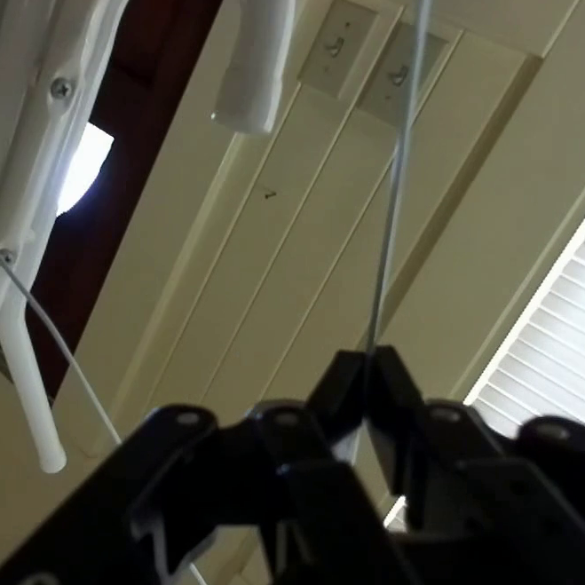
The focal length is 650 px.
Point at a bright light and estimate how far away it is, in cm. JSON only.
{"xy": [99, 143], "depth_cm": 110.2}
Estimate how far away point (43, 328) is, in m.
1.18
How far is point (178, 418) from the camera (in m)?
0.12
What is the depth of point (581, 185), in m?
0.71
